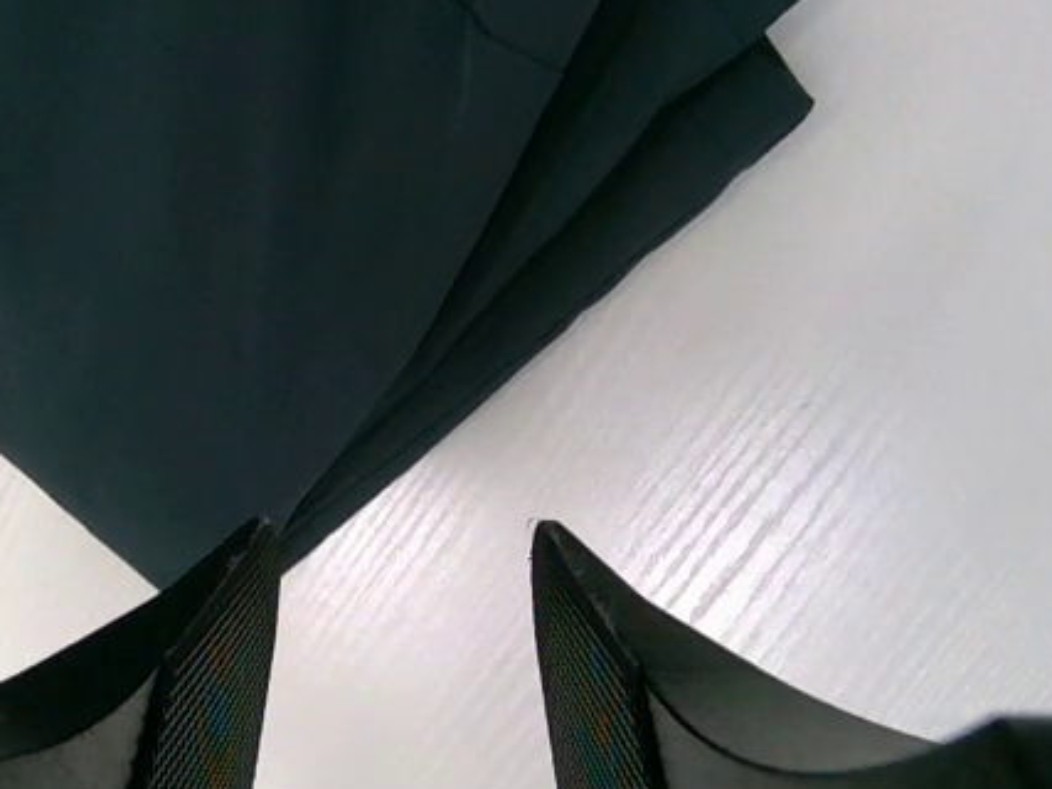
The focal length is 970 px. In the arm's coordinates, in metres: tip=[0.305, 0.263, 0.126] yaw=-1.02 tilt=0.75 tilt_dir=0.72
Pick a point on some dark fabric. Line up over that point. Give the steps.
Dark fabric: at (213, 156)
Where the gripper would land: (469, 440)
Error right in the picture ≈ -0.062 m
Error up in the picture ≈ 0.072 m
Picture right, in the arm's axes = (cos(yaw), sin(yaw)) = (cos(-1.02), sin(-1.02)) = (0.523, -0.852)
Picture up, in the arm's axes = (-sin(yaw), cos(yaw)) = (0.852, 0.523)
Move = error right × picture right + error up × picture up = -0.062 × (0.523, -0.852) + 0.072 × (0.852, 0.523) = (0.029, 0.090) m
New position = tip + move = (0.305, 0.263) + (0.029, 0.090) = (0.334, 0.353) m
Length of the move = √(0.029² + 0.090²) = 0.095 m
Lined up before the move (within 0.02 m)? 0.095 ≥ 0.02, so no
